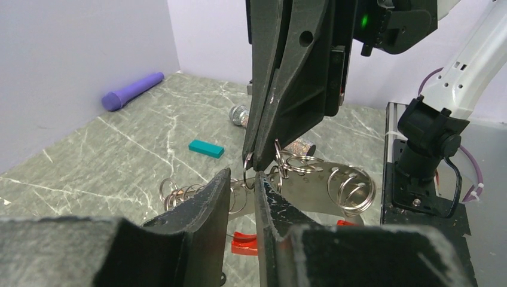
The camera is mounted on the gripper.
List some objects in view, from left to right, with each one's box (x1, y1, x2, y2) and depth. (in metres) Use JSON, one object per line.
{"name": "purple cylinder", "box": [102, 72, 164, 111], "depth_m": 0.691}
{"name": "teal rectangular block", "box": [188, 139, 225, 158], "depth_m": 0.554}
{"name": "metal plate", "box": [229, 163, 375, 225], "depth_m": 0.156}

